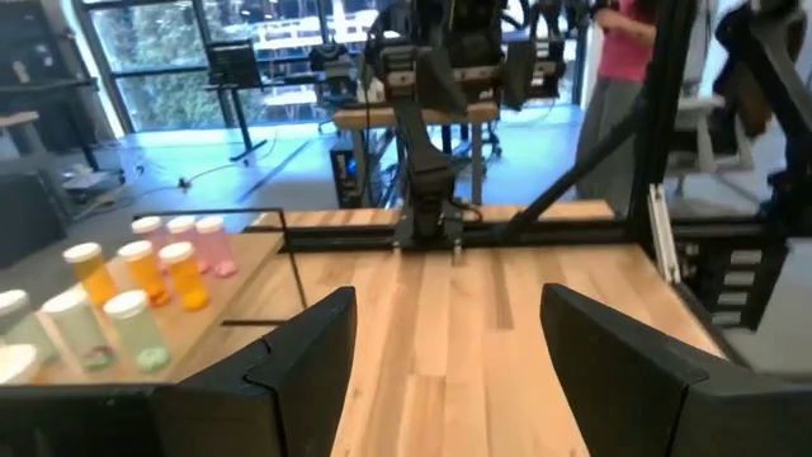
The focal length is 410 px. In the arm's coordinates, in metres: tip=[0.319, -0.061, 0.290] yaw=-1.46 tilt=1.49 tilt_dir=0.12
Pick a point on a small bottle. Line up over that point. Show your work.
Small bottle: at (124, 309)
Where the gripper would land: below the image
Gap right in the image ~ -0.218 m
Gap up in the image ~ 0.148 m
Image right, in the arm's axes = (cos(yaw), sin(yaw)) = (cos(-1.46), sin(-1.46)) = (0.111, -0.994)
Image up, in the arm's axes = (-sin(yaw), cos(yaw)) = (0.994, 0.111)
Move = gap right * image right + gap up * image up = -0.218 * (0.111, -0.994) + 0.148 * (0.994, 0.111) = (0.123, 0.233) m
New position = tip + move = (0.319, -0.061) + (0.123, 0.233) = (0.442, 0.172) m
Distance to move = sqrt(0.123**2 + 0.233**2) = 0.263 m
Lined up before moving (within 0.02 m)? 0.263 >= 0.02, so no
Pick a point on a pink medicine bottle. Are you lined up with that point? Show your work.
Pink medicine bottle: at (212, 236)
Where the gripper would land: below the image
Gap right in the image ~ -0.219 m
Gap up in the image ~ 0.288 m
Image right, in the arm's axes = (cos(yaw), sin(yaw)) = (cos(-1.46), sin(-1.46)) = (0.111, -0.994)
Image up, in the arm's axes = (-sin(yaw), cos(yaw)) = (0.994, 0.111)
Move = gap right * image right + gap up * image up = -0.219 * (0.111, -0.994) + 0.288 * (0.994, 0.111) = (0.262, 0.250) m
New position = tip + move = (0.319, -0.061) + (0.262, 0.250) = (0.581, 0.189) m
Distance to move = sqrt(0.262**2 + 0.250**2) = 0.362 m
Lined up (within 0.02 m)? 0.362 >= 0.02, so no
